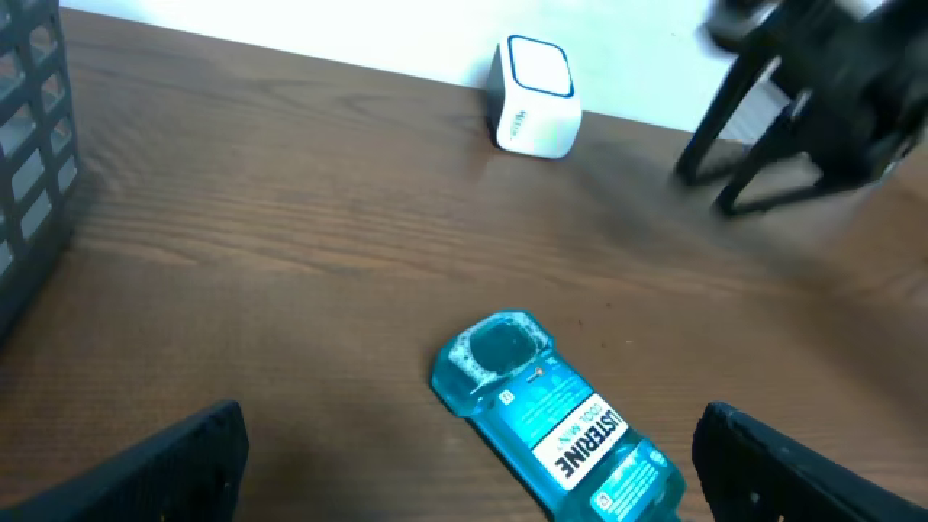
whats the distance gripper tips -> the scanner seen at <535, 118>
Use a full sentence. The gap from the gripper tips to the scanner seen at <535, 118> is around 42.7 centimeters.
Would the jaws have to travel up or down in the wrist-cam image to be aimed directly at the bottle seen at <558, 434>? Use a full sentence. Seen from the hand camera, aiming at the bottle seen at <558, 434> calls for a shift down.
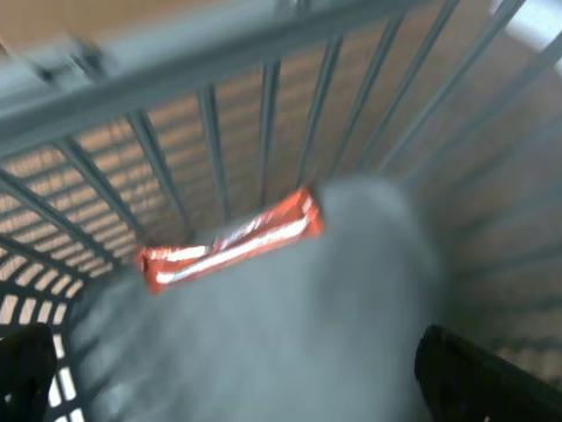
whats the distance gripper tips -> the orange-red bar seen at <230, 239>
Use a full sentence. The gap from the gripper tips to the orange-red bar seen at <230, 239> is around 27.9 centimeters.
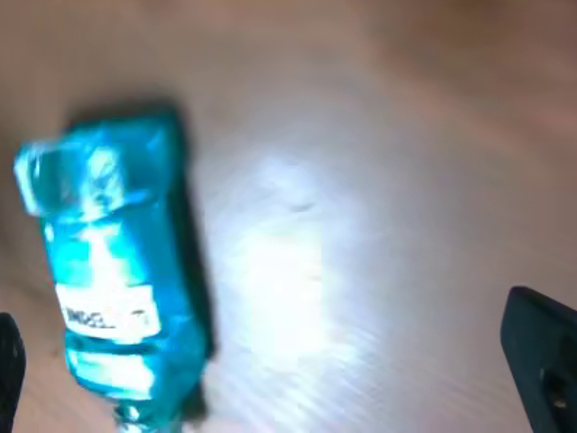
whats the distance gripper tips -> the bottle seen at <114, 272>
Use a full sentence. The gap from the gripper tips to the bottle seen at <114, 272> is around 13.4 centimeters.
